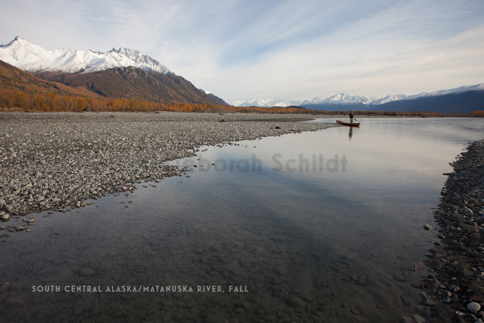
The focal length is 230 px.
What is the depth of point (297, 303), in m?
4.668
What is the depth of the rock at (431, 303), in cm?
460.2
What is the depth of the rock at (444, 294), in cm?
478.9
